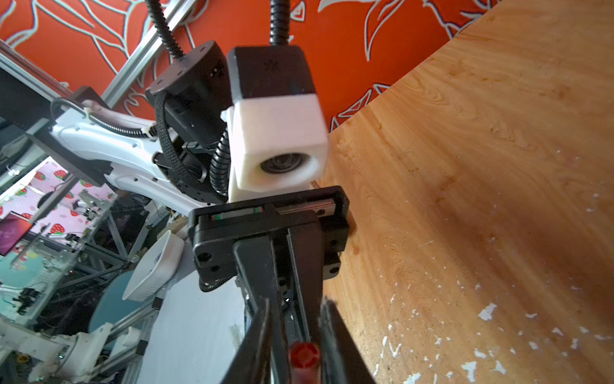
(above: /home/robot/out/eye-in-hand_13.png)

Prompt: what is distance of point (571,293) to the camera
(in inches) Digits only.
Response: 9.3

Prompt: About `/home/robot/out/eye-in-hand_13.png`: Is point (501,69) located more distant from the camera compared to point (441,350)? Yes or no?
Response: yes

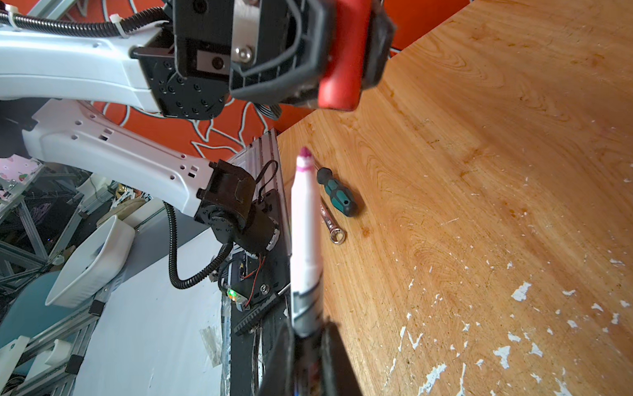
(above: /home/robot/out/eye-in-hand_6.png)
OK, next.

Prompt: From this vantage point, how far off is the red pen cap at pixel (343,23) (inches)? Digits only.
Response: 2.6

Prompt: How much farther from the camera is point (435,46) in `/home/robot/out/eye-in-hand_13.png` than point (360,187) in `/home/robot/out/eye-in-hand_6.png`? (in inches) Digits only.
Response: 6.2

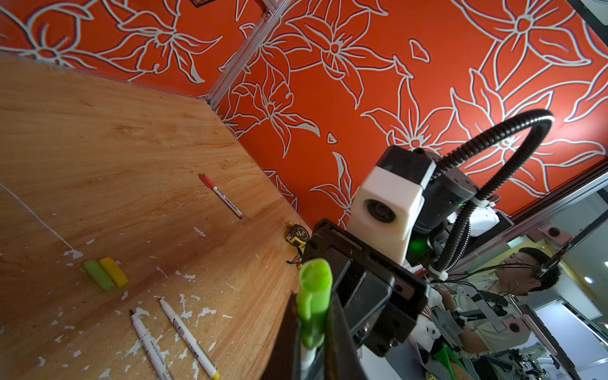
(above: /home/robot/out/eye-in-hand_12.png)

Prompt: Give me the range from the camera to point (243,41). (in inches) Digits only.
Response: 30.4

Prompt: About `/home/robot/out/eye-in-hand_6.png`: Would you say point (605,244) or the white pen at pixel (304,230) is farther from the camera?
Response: point (605,244)

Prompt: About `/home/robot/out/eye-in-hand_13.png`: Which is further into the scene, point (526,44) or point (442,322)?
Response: point (526,44)

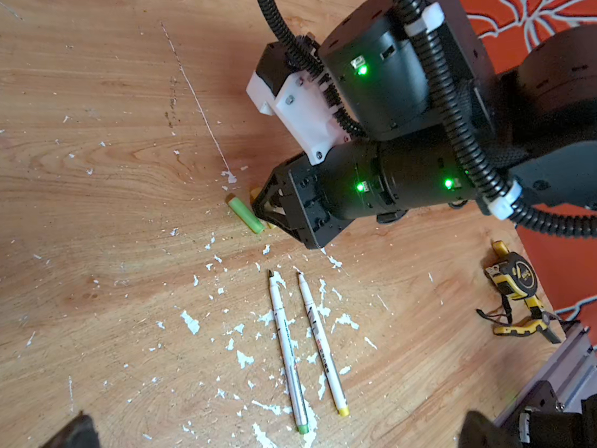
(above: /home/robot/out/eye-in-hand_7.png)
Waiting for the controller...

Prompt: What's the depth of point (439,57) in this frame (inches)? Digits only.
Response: 7.2

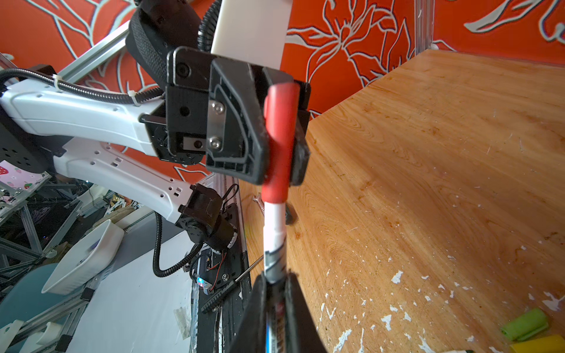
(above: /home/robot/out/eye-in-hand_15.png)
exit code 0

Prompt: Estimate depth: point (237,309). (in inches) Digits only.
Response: 14.2

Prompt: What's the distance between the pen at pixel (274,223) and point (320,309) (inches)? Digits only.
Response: 11.5

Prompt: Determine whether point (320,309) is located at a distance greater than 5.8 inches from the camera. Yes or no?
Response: yes

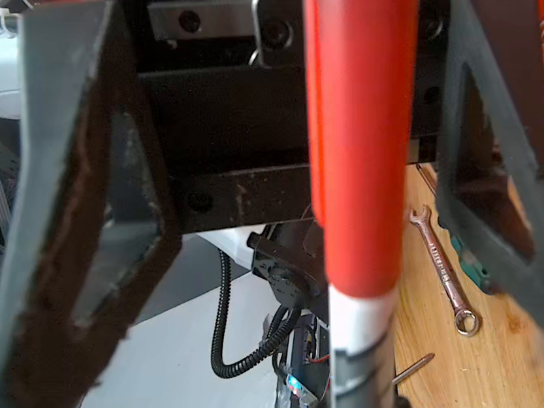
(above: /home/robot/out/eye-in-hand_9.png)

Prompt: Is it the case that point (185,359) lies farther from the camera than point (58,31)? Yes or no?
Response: yes

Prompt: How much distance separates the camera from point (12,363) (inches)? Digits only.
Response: 2.8

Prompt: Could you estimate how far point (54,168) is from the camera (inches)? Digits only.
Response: 3.3

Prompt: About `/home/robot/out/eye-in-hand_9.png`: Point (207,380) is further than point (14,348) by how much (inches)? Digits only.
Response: 20.0

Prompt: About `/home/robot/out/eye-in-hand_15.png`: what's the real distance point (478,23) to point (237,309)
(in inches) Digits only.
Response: 33.0

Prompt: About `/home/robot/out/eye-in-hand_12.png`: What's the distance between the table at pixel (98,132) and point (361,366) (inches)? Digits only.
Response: 21.6

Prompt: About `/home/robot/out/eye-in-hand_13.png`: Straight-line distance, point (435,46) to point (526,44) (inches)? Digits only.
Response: 8.7

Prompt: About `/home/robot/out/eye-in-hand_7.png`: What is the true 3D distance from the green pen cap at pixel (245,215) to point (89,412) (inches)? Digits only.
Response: 7.6

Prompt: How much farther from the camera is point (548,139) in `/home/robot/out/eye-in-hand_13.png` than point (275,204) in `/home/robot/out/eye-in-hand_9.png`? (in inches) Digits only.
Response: 6.9

